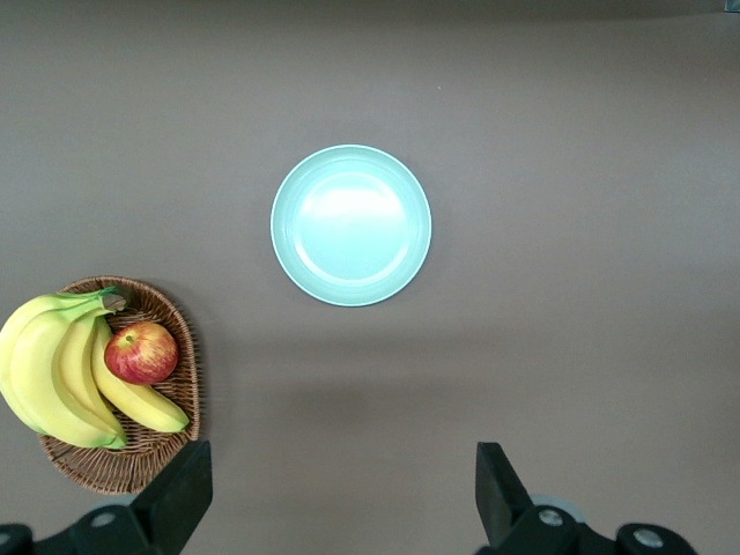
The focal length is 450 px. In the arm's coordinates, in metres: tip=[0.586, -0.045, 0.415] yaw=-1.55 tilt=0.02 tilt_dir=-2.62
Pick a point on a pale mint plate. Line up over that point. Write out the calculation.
Pale mint plate: pixel (350, 222)
Going straight down, the gripper lands at: (362, 297)
Error right in the image ≈ -0.013 m
Error up in the image ≈ 0.094 m
Image right, in the arm's axes = (cos(yaw), sin(yaw)) = (cos(-1.55), sin(-1.55)) = (0.021, -1.000)
Image up, in the arm's axes = (-sin(yaw), cos(yaw)) = (1.000, 0.021)
Move = error right × image right + error up × image up = -0.013 × (0.021, -1.000) + 0.094 × (1.000, 0.021) = (0.094, 0.015) m
Target = tip + move = (0.586, -0.045) + (0.094, 0.015) = (0.680, -0.030) m
Length of the move = √(0.094² + 0.015²) = 0.095 m
Lined up to begin with (within 0.02 m)? 0.095 ≥ 0.02, so no
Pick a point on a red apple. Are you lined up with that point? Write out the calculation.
Red apple: pixel (142, 349)
Going straight down, the gripper lands at: (362, 297)
Error right in the image ≈ -0.255 m
Error up in the image ≈ -0.050 m
Image right, in the arm's axes = (cos(yaw), sin(yaw)) = (cos(-1.55), sin(-1.55)) = (0.021, -1.000)
Image up, in the arm's axes = (-sin(yaw), cos(yaw)) = (1.000, 0.021)
Move = error right × image right + error up × image up = -0.255 × (0.021, -1.000) + (-0.050) × (1.000, 0.021) = (-0.055, 0.254) m
Target = tip + move = (0.586, -0.045) + (-0.055, 0.254) = (0.531, 0.209) m
Length of the move = √((-0.055)² + 0.254²) = 0.260 m
Lined up (within 0.02 m)? 0.260 ≥ 0.02, so no
